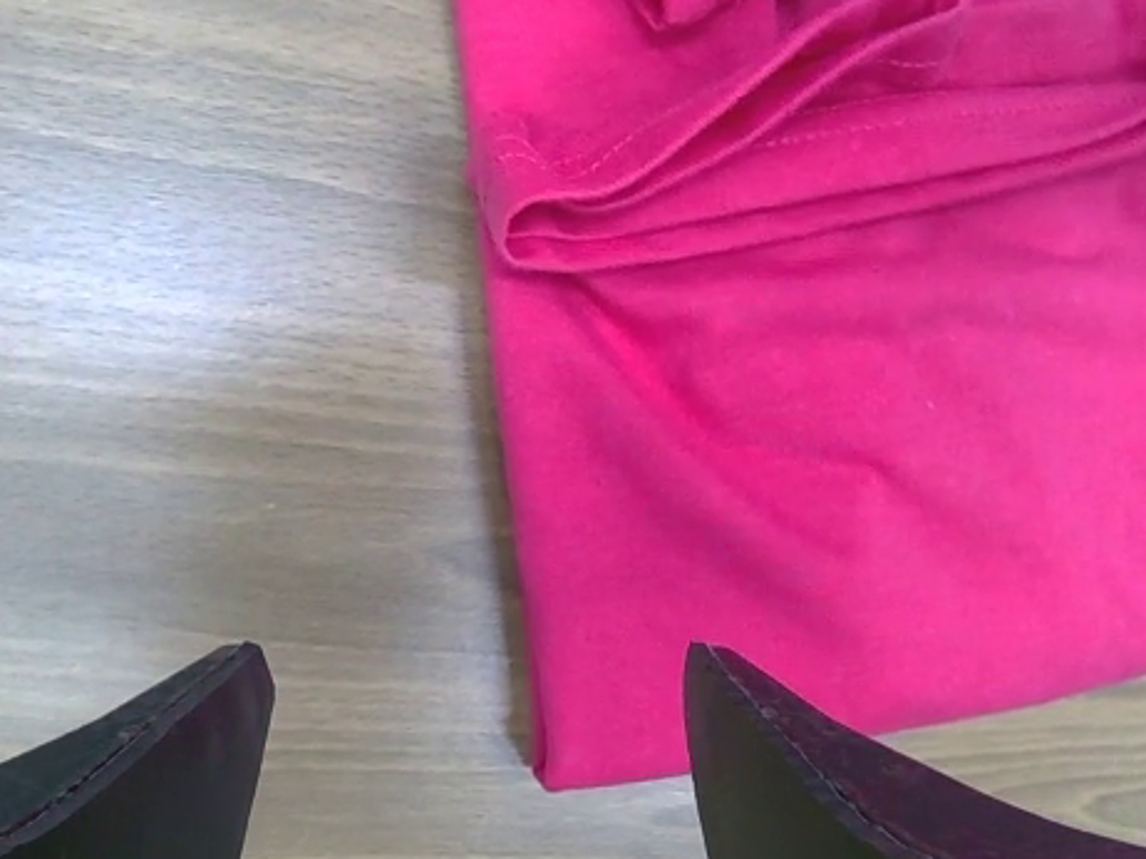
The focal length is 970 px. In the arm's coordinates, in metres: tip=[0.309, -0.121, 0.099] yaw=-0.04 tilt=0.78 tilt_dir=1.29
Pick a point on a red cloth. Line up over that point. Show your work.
Red cloth: at (861, 251)
Spot straight below the gripper: (404, 575)
Offset right in the picture ≈ 0.109 m
Offset up in the picture ≈ 0.076 m
Picture right, in the arm's axes = (cos(yaw), sin(yaw)) = (cos(-0.04), sin(-0.04)) = (0.999, -0.040)
Picture up, in the arm's axes = (-sin(yaw), cos(yaw)) = (0.040, 0.999)
Move = offset right * picture right + offset up * picture up = 0.109 * (0.999, -0.040) + 0.076 * (0.040, 0.999) = (0.112, 0.072) m
Goal = tip + move = (0.309, -0.121) + (0.112, 0.072) = (0.421, -0.049) m
Length of the move = sqrt(0.112^2 + 0.072^2) = 0.133 m
Lined up before moving (within 0.02 m)? 0.133 >= 0.02, so no
